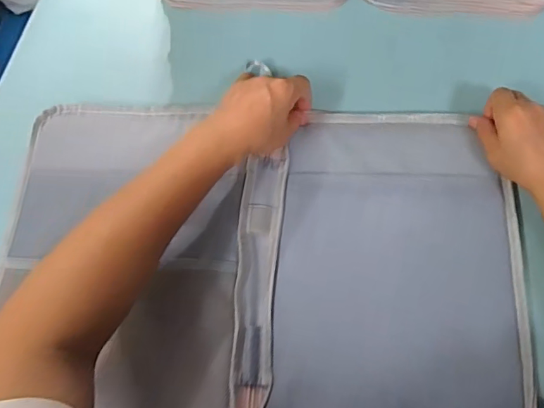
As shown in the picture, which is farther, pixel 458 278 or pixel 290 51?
pixel 290 51

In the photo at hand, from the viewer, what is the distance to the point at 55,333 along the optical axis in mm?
312

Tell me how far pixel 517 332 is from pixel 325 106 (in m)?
0.280

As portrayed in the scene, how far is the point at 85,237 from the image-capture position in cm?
33.0

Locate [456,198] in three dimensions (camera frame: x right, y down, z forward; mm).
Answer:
(172, -5, 397)

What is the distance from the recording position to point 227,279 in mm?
408

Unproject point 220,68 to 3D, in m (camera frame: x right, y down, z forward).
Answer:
(-0.054, -0.150, 0.497)

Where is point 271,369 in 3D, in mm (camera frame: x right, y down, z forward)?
(2, 135, 383)

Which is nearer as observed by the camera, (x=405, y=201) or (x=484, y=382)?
(x=484, y=382)

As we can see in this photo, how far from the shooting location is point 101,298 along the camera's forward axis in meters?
0.330

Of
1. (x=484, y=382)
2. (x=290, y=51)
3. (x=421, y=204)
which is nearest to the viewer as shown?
(x=484, y=382)

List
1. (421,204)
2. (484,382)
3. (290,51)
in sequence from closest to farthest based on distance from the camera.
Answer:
(484,382) < (421,204) < (290,51)

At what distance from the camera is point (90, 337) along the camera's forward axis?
1.081 ft

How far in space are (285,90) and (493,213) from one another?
0.730 ft

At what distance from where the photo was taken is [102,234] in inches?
13.07

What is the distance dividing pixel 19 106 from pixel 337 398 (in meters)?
0.454

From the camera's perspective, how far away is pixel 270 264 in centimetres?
41.1

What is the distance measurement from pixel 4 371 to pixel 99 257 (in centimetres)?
8.0

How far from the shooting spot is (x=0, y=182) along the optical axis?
534mm

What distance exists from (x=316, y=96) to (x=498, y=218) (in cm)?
22.0

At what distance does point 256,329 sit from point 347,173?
16.4 cm

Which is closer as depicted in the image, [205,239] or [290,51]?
[205,239]

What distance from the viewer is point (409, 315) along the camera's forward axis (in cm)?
38.0
